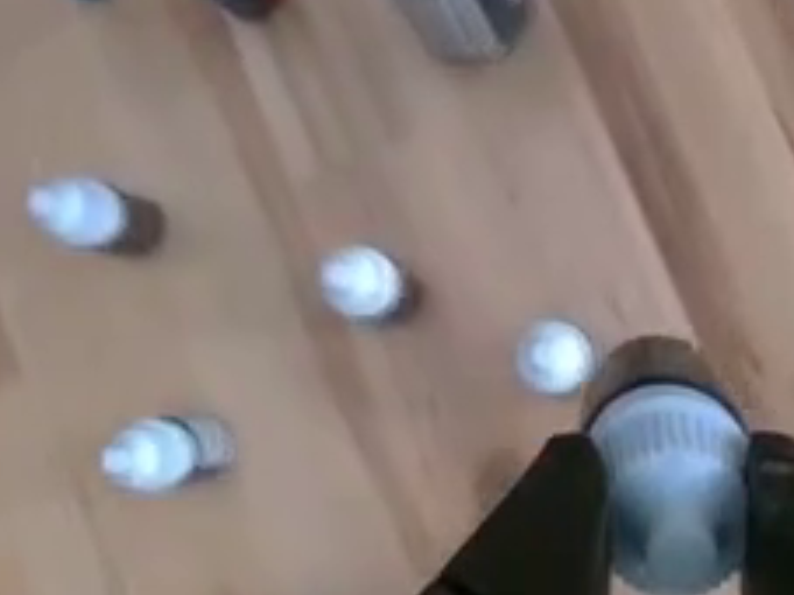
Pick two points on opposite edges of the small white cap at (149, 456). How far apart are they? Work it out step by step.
True span ≈ 2.4 cm
Opposite edges: (103, 456), (201, 456)
Apparent span = 201 − 103 = 98 px
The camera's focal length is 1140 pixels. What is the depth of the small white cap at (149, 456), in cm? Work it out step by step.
Distance from the camera = focal length × true span ÷ apparent span = 1140 × 2.4 ÷ 98 = 27.9 cm
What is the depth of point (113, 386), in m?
0.320
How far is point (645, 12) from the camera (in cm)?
31.6
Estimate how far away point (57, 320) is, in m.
0.323
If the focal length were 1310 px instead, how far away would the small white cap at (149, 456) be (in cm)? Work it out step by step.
Distance from the camera = focal length × true span ÷ apparent span = 1310 × 2.4 ÷ 98 = 32.1 cm
